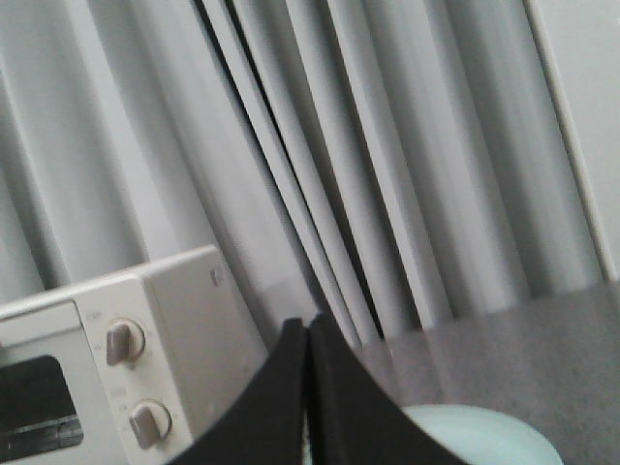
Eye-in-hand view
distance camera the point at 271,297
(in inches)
roughly 28.1 in
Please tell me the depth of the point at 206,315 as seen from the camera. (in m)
roughly 0.500 m
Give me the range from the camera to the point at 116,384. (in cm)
roughly 40.6 cm
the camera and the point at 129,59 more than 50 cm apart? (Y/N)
Y
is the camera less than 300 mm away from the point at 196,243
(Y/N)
N
